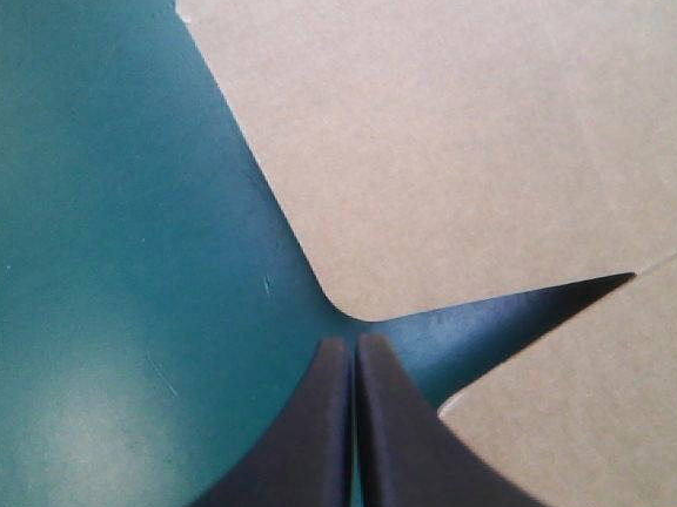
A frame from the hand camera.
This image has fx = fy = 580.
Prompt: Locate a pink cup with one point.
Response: I can't see the pink cup here.

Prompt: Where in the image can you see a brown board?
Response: x=469, y=127

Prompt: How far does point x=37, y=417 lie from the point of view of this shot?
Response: Around 22.9 cm.

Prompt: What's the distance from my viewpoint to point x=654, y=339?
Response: Around 22.2 cm.

